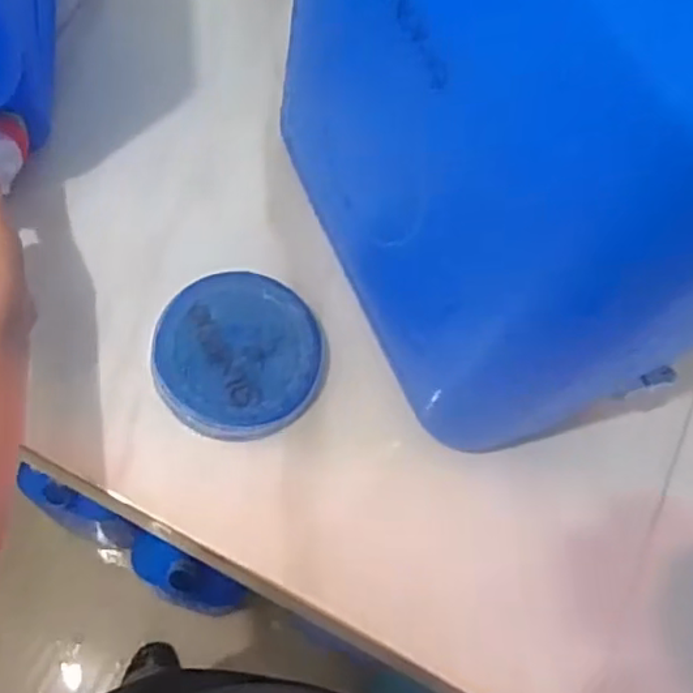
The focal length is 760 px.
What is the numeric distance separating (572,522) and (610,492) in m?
0.04

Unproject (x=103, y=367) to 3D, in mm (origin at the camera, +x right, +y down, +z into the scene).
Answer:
(-176, 15, 531)

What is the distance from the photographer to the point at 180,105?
0.64 m

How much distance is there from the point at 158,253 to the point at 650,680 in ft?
1.49

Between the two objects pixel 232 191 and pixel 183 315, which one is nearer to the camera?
pixel 183 315

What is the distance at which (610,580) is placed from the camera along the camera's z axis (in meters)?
0.55

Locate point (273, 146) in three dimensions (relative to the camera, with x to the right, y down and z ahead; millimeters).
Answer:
(-63, -165, 628)

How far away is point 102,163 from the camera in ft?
1.96

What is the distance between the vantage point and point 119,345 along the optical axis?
0.54 metres

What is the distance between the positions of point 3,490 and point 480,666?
330mm

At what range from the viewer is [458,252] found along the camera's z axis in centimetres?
39.4

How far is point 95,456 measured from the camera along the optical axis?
51.2cm

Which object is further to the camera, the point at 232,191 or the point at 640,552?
the point at 232,191

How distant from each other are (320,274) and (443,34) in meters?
0.28

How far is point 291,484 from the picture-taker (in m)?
0.53

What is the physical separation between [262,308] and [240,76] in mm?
232

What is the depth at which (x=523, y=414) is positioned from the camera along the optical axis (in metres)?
0.50

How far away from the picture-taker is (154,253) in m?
0.58

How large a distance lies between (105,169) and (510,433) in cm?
37.0

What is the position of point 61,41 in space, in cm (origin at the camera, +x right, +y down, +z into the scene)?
(-24.4, -26.2, 62.6)

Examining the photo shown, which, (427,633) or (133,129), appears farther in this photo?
(133,129)
